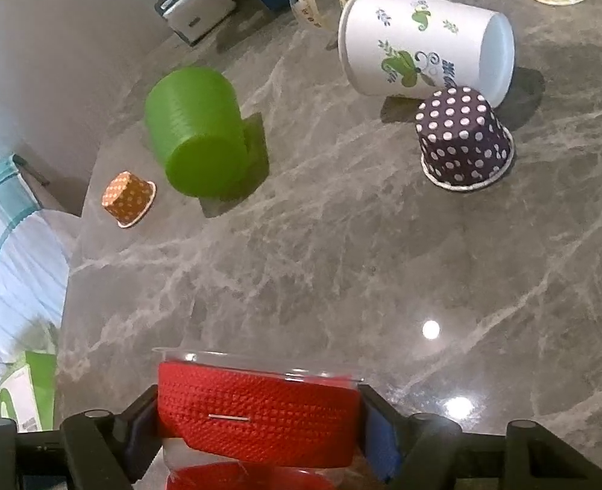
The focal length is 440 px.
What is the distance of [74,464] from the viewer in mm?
67

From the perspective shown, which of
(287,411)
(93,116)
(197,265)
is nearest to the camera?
(287,411)

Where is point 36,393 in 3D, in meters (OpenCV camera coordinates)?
(-0.501, 0.275, 0.714)

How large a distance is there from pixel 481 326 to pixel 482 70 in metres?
0.12

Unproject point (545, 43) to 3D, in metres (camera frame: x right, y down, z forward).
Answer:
(0.151, -0.125, 0.226)

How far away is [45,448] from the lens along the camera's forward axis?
0.255 ft

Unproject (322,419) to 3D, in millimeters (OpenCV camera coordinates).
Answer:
(6, 46, 113)

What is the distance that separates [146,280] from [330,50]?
0.24m

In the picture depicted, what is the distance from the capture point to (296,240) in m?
0.25

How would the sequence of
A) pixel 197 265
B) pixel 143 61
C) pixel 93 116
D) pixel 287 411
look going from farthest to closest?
pixel 93 116, pixel 143 61, pixel 197 265, pixel 287 411

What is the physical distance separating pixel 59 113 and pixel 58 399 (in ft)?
2.06

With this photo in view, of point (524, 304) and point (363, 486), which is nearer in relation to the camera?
point (363, 486)

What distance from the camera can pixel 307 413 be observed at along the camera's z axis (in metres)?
0.11

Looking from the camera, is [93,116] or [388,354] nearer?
[388,354]

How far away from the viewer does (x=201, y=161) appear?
286 millimetres

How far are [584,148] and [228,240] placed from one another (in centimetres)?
21.5

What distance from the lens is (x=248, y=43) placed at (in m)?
0.46

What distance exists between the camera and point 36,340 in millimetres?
893

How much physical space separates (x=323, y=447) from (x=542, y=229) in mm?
132

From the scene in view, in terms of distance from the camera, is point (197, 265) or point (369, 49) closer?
point (369, 49)

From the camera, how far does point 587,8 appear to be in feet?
0.73

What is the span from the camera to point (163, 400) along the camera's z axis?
11.6 cm

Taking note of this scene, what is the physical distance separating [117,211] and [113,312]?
97 mm
